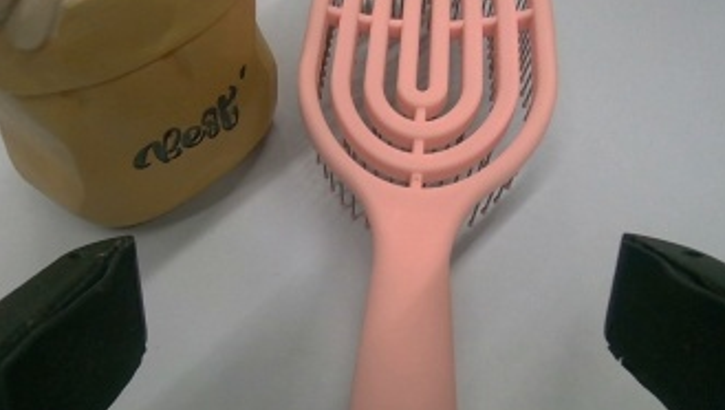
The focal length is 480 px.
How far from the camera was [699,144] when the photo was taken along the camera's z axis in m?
0.18

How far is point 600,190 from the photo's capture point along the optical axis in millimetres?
167

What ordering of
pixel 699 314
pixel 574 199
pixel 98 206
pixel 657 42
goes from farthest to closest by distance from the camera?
pixel 657 42 > pixel 574 199 > pixel 98 206 > pixel 699 314

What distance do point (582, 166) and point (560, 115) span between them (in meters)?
0.02

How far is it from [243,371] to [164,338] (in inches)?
1.01

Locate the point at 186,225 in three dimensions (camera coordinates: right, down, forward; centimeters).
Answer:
(-5.7, 0.7, 15.0)

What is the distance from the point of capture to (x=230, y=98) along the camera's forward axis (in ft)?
0.43

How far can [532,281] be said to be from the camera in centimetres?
15.0

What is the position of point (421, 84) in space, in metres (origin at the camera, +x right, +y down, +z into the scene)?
(0.019, -0.040, 0.164)

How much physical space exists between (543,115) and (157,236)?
0.12m

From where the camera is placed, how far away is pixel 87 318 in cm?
6.8

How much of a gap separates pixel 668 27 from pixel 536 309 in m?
0.14

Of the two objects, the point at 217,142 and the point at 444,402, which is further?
the point at 217,142

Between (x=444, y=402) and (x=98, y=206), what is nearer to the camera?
(x=444, y=402)

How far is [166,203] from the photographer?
141mm

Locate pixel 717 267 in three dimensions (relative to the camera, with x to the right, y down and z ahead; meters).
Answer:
(0.055, 0.010, 0.078)

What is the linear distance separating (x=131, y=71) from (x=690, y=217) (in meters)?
0.17

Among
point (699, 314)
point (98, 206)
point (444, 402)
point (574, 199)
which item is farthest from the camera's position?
point (574, 199)

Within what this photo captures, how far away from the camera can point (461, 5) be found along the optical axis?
15.3cm

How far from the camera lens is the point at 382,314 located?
11.6 centimetres

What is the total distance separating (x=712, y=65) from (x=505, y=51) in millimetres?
110

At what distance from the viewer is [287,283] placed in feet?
0.47
